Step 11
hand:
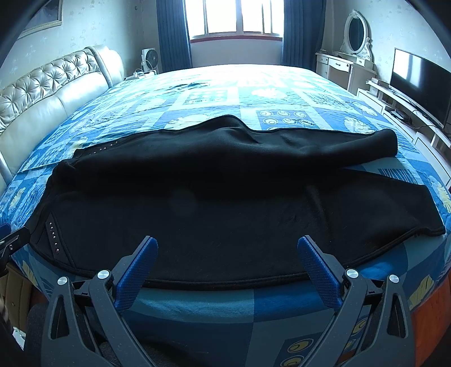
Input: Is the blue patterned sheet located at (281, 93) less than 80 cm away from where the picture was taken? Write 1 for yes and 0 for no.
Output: 1
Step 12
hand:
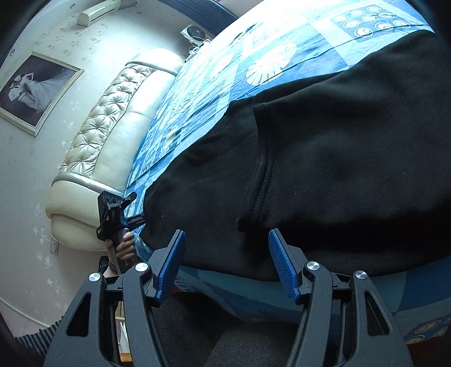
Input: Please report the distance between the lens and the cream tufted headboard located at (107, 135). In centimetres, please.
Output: 97.2 cm
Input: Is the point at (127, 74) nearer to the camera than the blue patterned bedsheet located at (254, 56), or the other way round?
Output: The blue patterned bedsheet located at (254, 56)
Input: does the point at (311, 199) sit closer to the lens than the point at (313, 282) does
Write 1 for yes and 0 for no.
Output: 0
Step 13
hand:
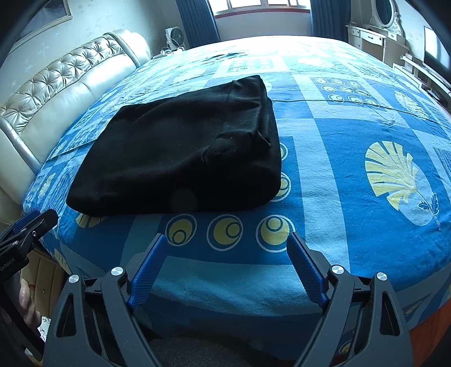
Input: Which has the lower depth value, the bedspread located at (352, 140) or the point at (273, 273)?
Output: The point at (273, 273)
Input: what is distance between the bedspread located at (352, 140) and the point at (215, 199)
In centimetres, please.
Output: 20.1 cm
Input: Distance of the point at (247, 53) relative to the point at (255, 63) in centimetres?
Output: 21.8 cm
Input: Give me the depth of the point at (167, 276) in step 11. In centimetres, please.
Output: 14.7 cm
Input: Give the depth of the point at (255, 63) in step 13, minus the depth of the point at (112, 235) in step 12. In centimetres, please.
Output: 10.8 cm
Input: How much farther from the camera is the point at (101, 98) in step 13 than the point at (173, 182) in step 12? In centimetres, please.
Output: 53.5 cm
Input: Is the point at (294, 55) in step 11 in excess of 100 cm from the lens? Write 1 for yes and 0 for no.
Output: 1
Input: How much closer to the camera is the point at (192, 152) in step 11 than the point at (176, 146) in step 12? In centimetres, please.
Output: 23.8 cm
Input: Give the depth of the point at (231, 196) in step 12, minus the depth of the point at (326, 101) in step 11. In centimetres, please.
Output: -32.7 cm
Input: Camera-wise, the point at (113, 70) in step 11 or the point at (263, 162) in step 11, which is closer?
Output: The point at (263, 162) in step 11
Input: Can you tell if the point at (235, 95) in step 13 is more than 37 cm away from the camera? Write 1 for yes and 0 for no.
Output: 0
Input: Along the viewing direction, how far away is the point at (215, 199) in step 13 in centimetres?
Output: 16.3 cm
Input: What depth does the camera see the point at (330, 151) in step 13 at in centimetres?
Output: 18.9 cm
